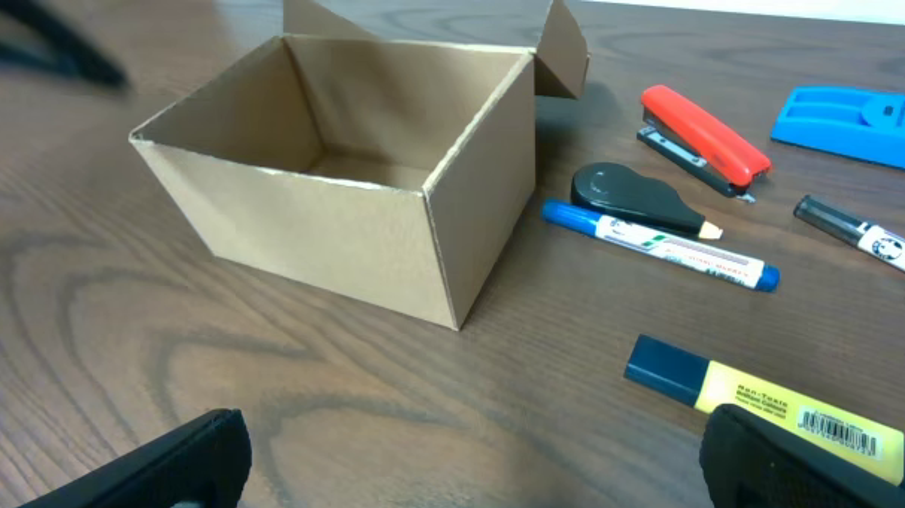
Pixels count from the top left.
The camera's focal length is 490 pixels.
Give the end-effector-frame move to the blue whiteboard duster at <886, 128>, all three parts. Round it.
27 centimeters right, 2 centimeters up and 25 centimeters forward to reach the blue whiteboard duster at <886, 128>.
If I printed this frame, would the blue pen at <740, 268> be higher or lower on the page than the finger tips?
In the frame, the blue pen at <740, 268> appears higher than the finger tips.
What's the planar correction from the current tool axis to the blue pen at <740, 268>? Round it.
Aligning the claw with the blue pen at <740, 268> in the gripper's frame takes 15 centimeters right and 4 centimeters down.
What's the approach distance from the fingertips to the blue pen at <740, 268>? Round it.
Approximately 17 centimeters.
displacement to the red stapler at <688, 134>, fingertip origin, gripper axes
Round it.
15 centimeters right, 2 centimeters up and 26 centimeters forward in the gripper frame.
